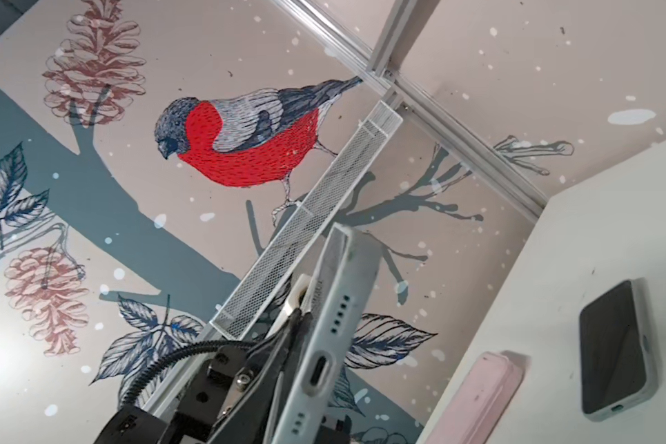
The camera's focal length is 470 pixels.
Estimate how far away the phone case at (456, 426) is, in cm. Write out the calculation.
Physical span ≈ 6.8 cm
Edges: (440, 417), (483, 443)
Span in pixels = √((483 - 440)² + (443 - 417)²) = 50 px
Distance = focal length × physical span / span in pixels = 470 × 6.8 / 50 = 63.9 cm
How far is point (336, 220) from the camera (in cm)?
86.6
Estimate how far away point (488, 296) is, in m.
0.899
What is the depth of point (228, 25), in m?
0.879
